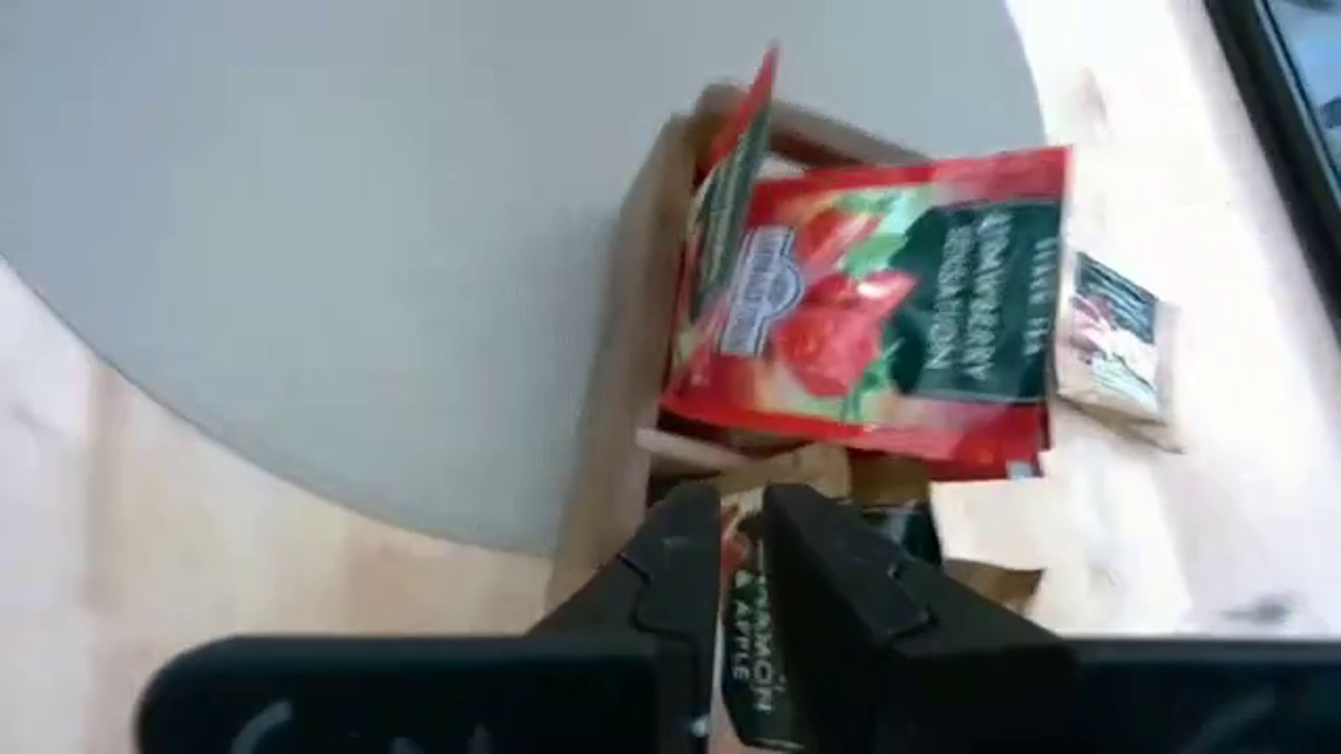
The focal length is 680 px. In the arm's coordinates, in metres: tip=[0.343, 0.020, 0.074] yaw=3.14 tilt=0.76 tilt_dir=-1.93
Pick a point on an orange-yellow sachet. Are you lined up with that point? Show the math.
Orange-yellow sachet: pixel (749, 631)
Spot straight below the gripper: (620, 542)
Offset right in the image ≈ 0.006 m
Offset up in the image ≈ -0.022 m
Image right, in the arm's axes = (cos(yaw), sin(yaw)) = (cos(3.14), sin(3.14)) = (-1.000, 0.002)
Image up, in the arm's axes = (-sin(yaw), cos(yaw)) = (-0.002, -1.000)
Move = offset right × image right + offset up × image up = 0.006 × (-1.000, 0.002) + (-0.022) × (-0.002, -1.000) = (-0.006, 0.022) m
Goal = tip + move = (0.343, 0.020) + (-0.006, 0.022) = (0.337, 0.042) m
Length of the move = √((-0.006)² + 0.022²) = 0.023 m
Lined up (within 0.02 m)? 0.023 ≥ 0.02, so no
